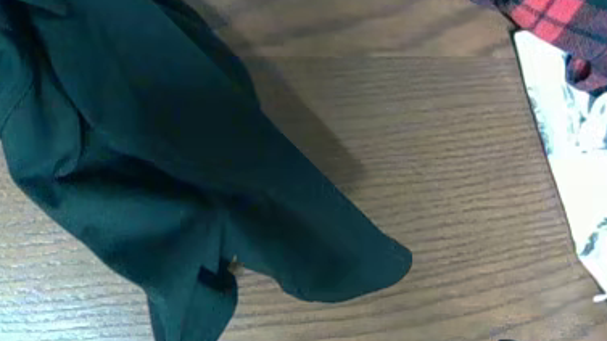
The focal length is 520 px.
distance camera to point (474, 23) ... 32.1 centimetres.
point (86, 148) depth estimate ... 23.9 centimetres.
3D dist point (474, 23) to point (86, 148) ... 22.9 centimetres.
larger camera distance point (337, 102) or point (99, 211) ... Point (337, 102).
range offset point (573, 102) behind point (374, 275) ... 4.7 centimetres.
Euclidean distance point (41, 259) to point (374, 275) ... 16.2 centimetres.
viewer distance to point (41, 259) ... 23.1 centimetres.
